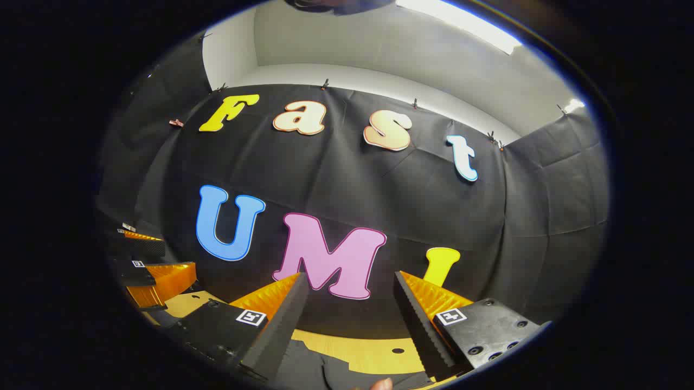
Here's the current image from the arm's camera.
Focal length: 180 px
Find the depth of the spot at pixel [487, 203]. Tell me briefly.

About 66.8 cm.

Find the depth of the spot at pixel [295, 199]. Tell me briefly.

About 59.6 cm.

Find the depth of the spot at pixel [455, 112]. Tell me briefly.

About 194.5 cm.

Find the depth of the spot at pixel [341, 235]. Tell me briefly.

About 56.7 cm.

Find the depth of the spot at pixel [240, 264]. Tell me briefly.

About 52.0 cm.

